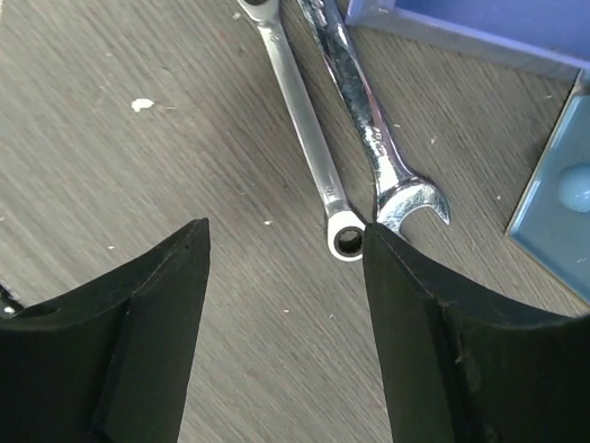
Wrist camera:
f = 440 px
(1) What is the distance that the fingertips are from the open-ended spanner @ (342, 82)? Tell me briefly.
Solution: From the fingertips, the distance to the open-ended spanner @ (342, 82) comes to 7.9 cm.
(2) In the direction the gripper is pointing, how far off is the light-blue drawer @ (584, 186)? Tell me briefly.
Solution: The axial distance from the jaws to the light-blue drawer @ (584, 186) is 2.2 cm.
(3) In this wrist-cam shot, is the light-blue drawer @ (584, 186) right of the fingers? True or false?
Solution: true
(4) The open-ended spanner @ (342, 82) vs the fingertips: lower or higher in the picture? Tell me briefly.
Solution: The open-ended spanner @ (342, 82) is higher in the picture.
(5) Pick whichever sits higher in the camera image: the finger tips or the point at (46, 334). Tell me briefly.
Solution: In the camera image, the finger tips appear higher than the point at (46, 334).
